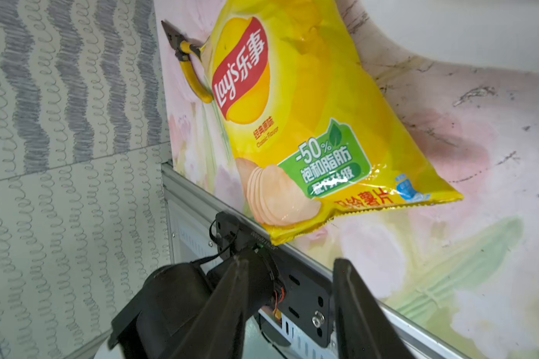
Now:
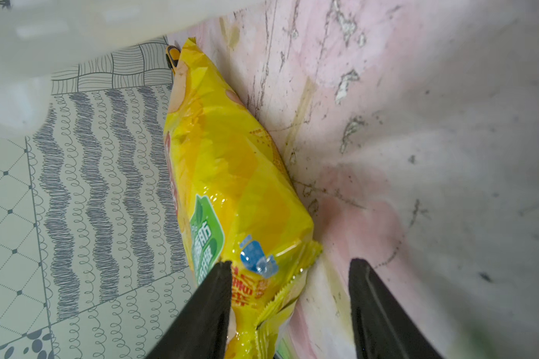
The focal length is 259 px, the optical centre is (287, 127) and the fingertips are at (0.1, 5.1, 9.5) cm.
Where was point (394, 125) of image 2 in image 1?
[523, 103]
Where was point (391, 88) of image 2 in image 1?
[537, 81]
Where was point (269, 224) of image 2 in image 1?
[408, 164]
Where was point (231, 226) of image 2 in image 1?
[382, 161]
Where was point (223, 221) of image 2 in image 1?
[370, 154]
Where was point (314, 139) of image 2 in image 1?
[423, 86]
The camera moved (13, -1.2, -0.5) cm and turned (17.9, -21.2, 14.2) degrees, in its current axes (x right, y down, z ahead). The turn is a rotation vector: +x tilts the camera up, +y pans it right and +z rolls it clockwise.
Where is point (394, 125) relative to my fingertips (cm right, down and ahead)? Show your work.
Same point in image 1: (523, 103)
Lens distortion: small
Corrected for the turn = (523, 103) rotated by (-17.9, 21.2, -14.2) degrees = (778, 86)
Disparity in x = 778 - 394 = 384 px
Pixels from centre = 778 - 287 = 491 px
Depth = (focal length * move right - pixels from centre * move ahead) / disparity = (259 * 13 - 491 * (-0.5)) / 384 = (3367 - (-245.5)) / 384 = 3612.5 / 384 = 9.4 cm
Right of the camera = (x - centre x) * depth / focal length = (394 - 287) * 9.4 / 259 = 3.9 cm
Down from the camera = (y - centre y) * depth / focal length = (125 - 127) * 9.4 / 259 = -0.1 cm
Offset = (right, down, depth) - fingertips = (3.9, -0.1, 9.4) - (0.1, 5.1, 9.5) = (3.8, -5.2, -0.1) cm
Is that point where the fingertips would close? no
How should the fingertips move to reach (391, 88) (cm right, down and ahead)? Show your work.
Same point in image 1: (537, 81)
Lens distortion: small
Corrected for the turn = (537, 81) rotated by (-17.9, 21.2, -14.2) degrees = (782, 49)
Disparity in x = 782 - 391 = 391 px
Pixels from centre = 782 - 287 = 495 px
Depth = (focal length * move right - pixels from centre * move ahead) / disparity = (259 * 13 - 495 * (-0.5)) / 391 = (3367 - (-247.5)) / 391 = 3614.5 / 391 = 9.2 cm
Right of the camera = (x - centre x) * depth / focal length = (391 - 287) * 9.2 / 259 = 3.7 cm
Down from the camera = (y - centre y) * depth / focal length = (88 - 127) * 9.2 / 259 = -1.4 cm
Offset = (right, down, depth) - fingertips = (3.7, -1.4, 9.2) - (0.1, 5.1, 9.5) = (3.6, -6.5, -0.3) cm
Is that point where the fingertips would close? no
